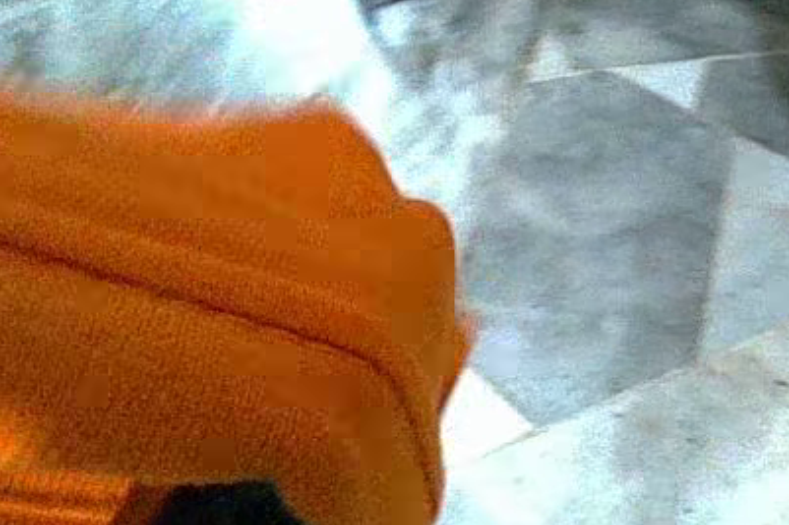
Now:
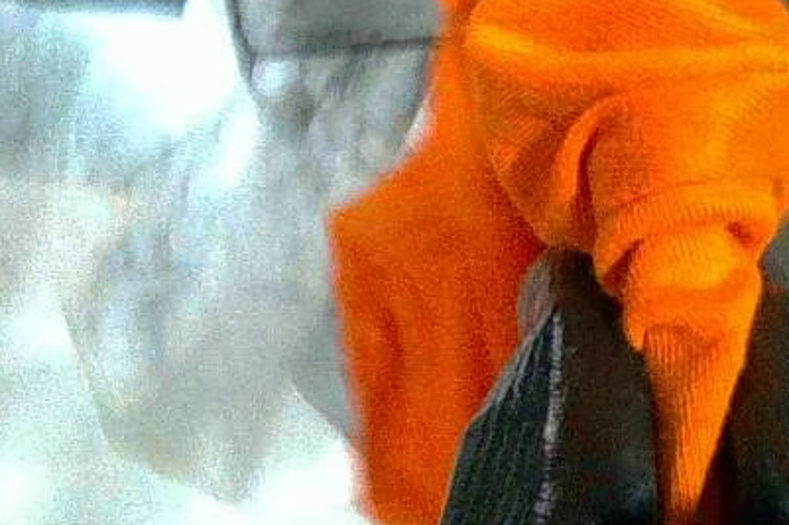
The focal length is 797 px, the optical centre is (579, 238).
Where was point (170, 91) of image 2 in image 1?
[301, 50]
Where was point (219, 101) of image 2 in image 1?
[347, 54]
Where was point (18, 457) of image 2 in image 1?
hidden
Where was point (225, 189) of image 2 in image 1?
hidden
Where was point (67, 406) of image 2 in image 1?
hidden
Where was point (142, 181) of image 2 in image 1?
hidden
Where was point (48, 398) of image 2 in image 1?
hidden
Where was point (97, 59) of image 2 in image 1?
[235, 28]
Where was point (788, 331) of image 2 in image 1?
on the gripper
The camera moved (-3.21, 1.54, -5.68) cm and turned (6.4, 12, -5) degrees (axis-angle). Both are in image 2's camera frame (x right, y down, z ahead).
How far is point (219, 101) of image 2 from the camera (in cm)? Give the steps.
Match in image 1: (347, 54)
Lens distortion: small
Corrected for the turn = (347, 54) rotated by (-6.4, -12, 5) degrees = (174, 106)
Shift in x = 174 - 219 = -45 px
Pixels from centre = 174 - 579 = -405 px
Depth = (focal length * move right - pixels from centre * move ahead) / shift = (797 * (-3.21) - (-405) * (-5.68)) / (-45) = (-2558.37 - 2300.4) / (-45) = -4858.77 / (-45) = 108.0 cm
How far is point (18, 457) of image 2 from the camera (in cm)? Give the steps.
Match in image 1: hidden, so can't triangulate
Depth by eye ~ 75.6 cm
